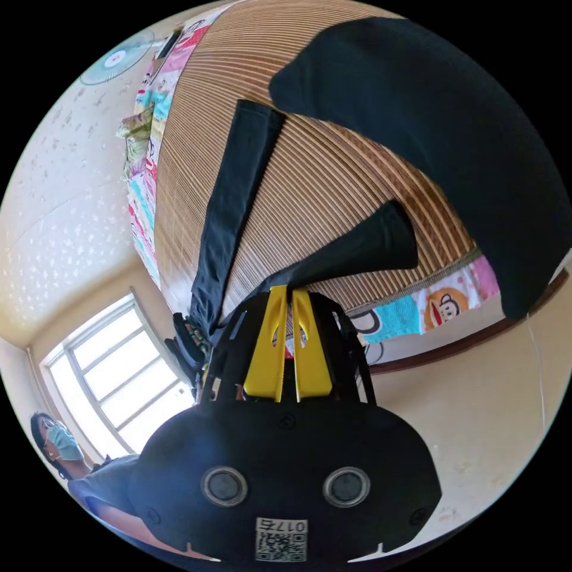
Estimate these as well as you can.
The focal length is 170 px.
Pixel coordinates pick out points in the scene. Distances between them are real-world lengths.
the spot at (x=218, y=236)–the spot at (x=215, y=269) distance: 5.0 in
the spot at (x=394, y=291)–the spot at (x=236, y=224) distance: 13.1 in
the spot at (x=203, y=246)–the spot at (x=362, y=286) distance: 18.1 in
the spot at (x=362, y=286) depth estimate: 9.9 in
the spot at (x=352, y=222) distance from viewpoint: 8.1 in
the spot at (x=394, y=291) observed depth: 8.8 in
